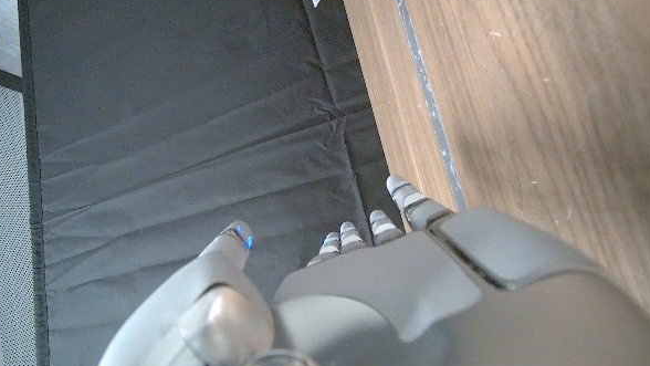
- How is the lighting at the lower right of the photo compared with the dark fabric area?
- Brighter, slightly washed out
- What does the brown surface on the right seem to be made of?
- Wood or wood-look laminate
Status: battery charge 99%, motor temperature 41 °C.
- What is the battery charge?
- The battery charge is 99%.
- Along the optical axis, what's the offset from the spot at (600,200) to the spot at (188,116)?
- 44.2 centimeters.
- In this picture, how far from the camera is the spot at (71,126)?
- 58.9 centimeters.
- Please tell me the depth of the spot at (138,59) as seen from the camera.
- 59.4 centimeters.
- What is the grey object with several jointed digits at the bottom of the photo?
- Hand
